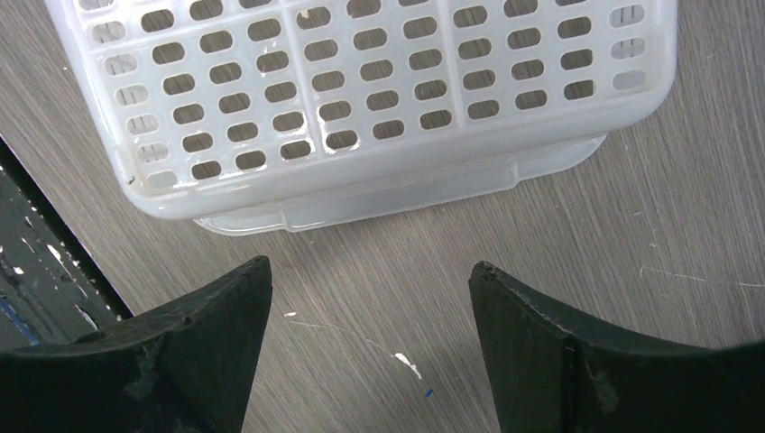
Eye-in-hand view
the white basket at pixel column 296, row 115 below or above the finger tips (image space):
above
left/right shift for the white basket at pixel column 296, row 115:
24 mm to the left
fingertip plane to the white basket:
29 mm
